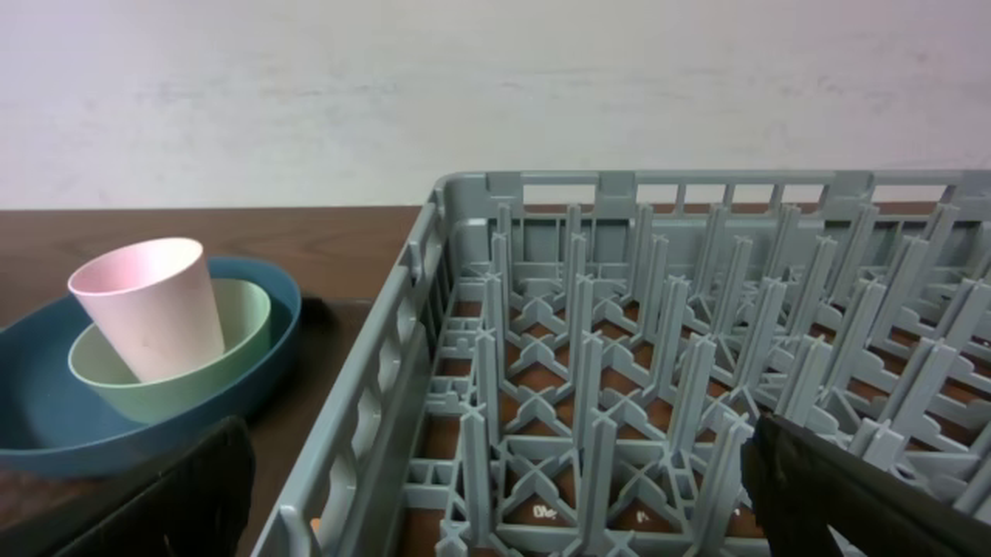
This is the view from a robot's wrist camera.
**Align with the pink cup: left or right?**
left

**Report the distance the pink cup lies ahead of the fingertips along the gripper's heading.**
~18.8 cm

